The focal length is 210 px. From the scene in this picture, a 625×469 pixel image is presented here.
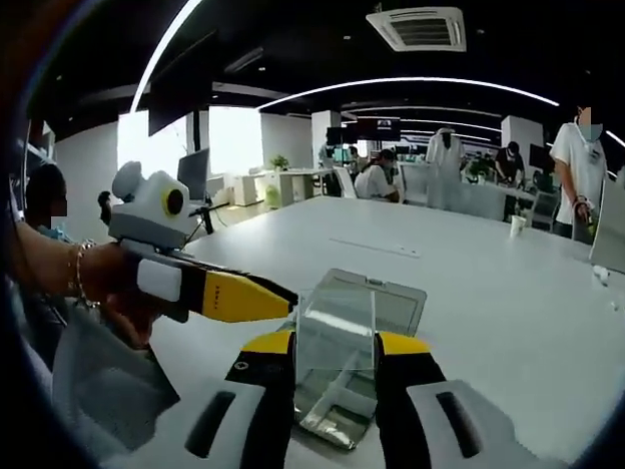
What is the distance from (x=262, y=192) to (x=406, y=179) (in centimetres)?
353.7

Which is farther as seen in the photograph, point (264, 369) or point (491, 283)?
point (491, 283)

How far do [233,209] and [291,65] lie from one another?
3.383 meters

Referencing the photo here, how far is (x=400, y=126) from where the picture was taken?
2.478m

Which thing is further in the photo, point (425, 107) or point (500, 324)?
point (425, 107)

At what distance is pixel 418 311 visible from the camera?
24.9 cm

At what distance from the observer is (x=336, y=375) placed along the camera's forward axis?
231 mm

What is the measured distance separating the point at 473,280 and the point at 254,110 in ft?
19.705

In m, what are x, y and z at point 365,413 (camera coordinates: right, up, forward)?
(0.053, -0.196, 0.164)

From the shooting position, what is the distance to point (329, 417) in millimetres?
172

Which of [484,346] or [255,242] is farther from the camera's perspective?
[255,242]

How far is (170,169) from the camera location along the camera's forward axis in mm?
3561

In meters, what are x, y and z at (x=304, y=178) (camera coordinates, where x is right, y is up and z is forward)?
(-0.174, 1.236, 4.597)

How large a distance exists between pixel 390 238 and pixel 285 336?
62.1 centimetres

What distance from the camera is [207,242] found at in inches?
28.60

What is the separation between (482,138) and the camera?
158.95 inches

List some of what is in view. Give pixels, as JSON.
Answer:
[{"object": "clear divider", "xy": [336, 327]}, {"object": "open fixture case", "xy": [377, 302]}]

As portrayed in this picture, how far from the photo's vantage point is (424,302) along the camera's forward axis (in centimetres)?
25.6
